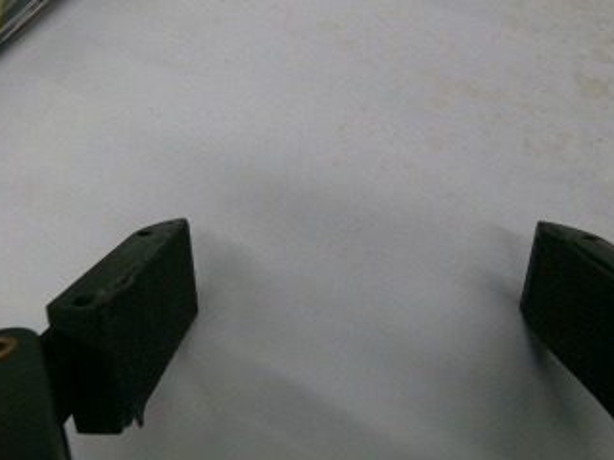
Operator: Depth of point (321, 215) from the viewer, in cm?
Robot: 11.8 centimetres
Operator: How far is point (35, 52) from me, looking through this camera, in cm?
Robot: 14.6 centimetres
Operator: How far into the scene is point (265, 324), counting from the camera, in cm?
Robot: 10.5 centimetres
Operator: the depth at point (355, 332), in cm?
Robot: 10.4 centimetres
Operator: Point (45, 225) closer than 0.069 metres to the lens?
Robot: no
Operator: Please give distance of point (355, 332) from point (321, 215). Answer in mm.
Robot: 34 millimetres
